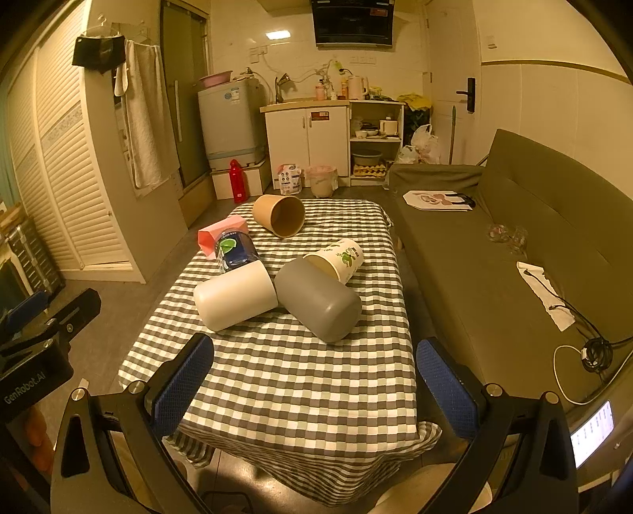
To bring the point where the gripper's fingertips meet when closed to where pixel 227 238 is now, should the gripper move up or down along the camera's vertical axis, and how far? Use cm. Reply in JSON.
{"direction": "up", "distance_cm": 8.1}

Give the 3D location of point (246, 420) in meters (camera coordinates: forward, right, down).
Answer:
(0.212, -0.075, 0.163)

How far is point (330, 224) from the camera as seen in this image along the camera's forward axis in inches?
20.98

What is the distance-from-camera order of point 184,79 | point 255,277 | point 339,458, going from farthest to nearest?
point 184,79 → point 255,277 → point 339,458

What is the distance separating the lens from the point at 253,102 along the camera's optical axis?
5.593ft

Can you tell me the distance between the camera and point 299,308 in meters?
0.29

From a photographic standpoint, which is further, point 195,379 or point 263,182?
point 263,182

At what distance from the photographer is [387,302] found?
339mm

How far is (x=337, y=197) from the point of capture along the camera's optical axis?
1924 millimetres

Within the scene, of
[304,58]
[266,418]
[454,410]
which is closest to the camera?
[454,410]

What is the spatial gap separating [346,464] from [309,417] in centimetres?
6.8

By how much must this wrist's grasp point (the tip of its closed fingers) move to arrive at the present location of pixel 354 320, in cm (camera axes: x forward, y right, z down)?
(15.7, 4.4, 2.9)

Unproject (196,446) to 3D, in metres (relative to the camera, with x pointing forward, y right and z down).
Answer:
(0.310, -0.218, 0.327)

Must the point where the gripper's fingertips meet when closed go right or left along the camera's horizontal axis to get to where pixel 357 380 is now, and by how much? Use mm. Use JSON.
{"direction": "right", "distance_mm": 44}

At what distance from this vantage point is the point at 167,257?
1.40 m

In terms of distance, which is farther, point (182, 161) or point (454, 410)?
point (182, 161)

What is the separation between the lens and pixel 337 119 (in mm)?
1771

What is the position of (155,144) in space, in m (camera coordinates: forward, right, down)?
(1.087, -0.964, -0.720)

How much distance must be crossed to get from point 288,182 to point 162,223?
109.9 centimetres

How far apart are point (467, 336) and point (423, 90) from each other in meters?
2.39

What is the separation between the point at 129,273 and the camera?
116.7 cm

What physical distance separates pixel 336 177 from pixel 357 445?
193.2 centimetres

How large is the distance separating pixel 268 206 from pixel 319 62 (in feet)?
7.28

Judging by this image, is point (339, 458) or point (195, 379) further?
point (339, 458)

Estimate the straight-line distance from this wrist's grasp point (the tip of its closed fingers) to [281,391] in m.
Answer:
0.16

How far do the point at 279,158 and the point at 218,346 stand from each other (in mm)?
2022

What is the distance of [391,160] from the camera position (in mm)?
2097
